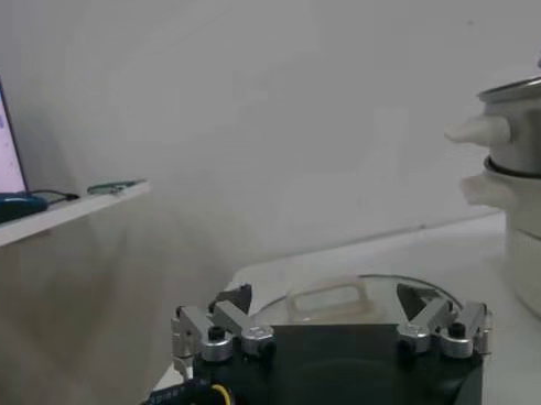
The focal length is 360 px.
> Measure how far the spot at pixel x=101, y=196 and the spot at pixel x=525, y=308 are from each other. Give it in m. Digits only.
0.536
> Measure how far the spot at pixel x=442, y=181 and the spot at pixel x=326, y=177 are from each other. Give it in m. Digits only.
0.208
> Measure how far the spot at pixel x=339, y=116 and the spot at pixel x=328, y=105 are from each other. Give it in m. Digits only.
0.028
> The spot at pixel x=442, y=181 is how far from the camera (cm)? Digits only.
62.0
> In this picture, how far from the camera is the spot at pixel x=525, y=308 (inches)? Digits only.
13.6
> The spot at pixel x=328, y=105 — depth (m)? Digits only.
0.639
